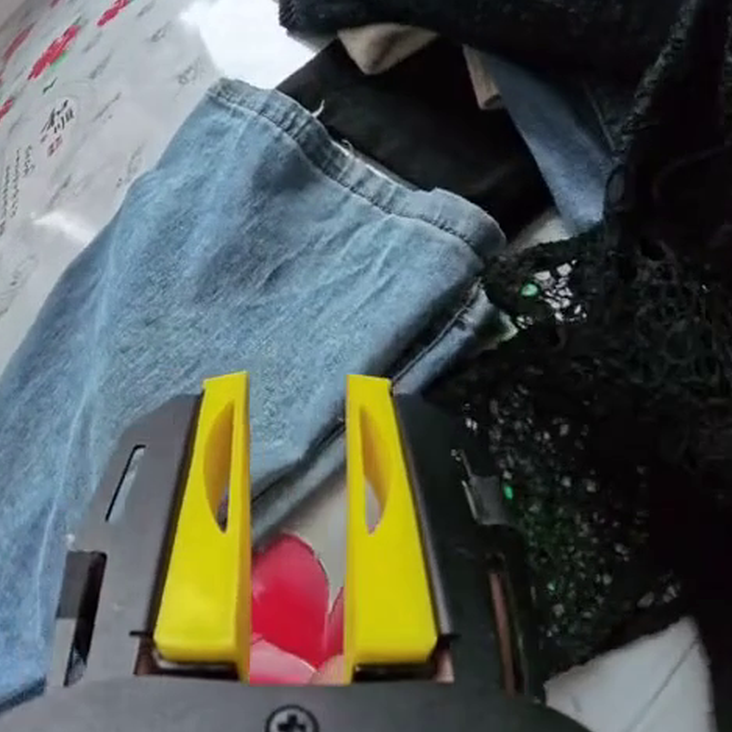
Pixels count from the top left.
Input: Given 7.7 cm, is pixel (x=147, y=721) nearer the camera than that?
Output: yes
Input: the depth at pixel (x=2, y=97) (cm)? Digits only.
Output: 62
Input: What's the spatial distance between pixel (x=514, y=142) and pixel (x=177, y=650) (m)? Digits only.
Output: 0.24
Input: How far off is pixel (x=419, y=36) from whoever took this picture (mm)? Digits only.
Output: 235
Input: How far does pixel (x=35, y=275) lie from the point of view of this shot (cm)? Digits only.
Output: 34
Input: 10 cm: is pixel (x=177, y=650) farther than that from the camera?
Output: no
